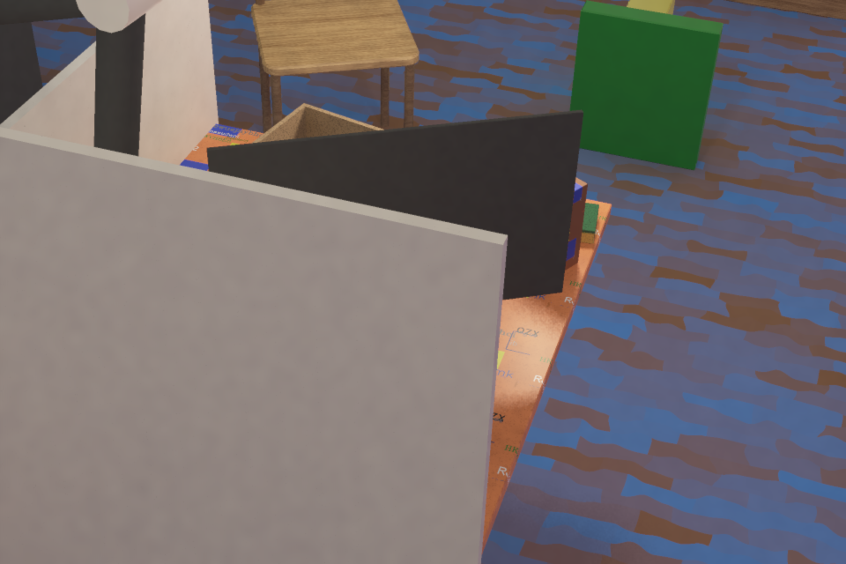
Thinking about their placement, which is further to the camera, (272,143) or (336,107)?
(336,107)

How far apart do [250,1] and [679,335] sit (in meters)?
2.31

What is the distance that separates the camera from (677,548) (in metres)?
2.82

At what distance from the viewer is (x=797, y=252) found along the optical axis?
3688 millimetres

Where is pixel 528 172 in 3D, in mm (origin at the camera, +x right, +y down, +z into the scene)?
(164, -171, 1995)

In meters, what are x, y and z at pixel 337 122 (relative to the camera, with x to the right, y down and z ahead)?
(-0.165, -0.310, 2.487)

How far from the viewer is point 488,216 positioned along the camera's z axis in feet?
6.66

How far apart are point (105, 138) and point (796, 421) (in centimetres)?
191.9

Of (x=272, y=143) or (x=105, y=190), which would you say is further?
(x=272, y=143)

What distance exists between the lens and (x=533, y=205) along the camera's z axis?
6.688 feet

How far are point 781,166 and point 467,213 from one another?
2300 millimetres

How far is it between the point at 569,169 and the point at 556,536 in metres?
1.11

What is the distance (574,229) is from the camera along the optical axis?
2.35 meters

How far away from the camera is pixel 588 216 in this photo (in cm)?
248.2

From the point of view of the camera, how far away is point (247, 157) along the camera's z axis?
1.86 meters

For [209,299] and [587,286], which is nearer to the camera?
[209,299]

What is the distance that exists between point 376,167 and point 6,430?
701 millimetres

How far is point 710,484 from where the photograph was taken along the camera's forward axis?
2.97m

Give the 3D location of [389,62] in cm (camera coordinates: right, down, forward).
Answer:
(-9.2, -61.4, 358.2)

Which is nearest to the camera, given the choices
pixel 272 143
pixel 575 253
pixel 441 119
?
pixel 272 143

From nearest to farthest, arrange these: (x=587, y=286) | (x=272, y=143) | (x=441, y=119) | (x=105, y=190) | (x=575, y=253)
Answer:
(x=105, y=190)
(x=272, y=143)
(x=575, y=253)
(x=587, y=286)
(x=441, y=119)

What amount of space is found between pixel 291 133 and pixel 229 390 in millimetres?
857

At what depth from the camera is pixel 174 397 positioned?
1.81 metres
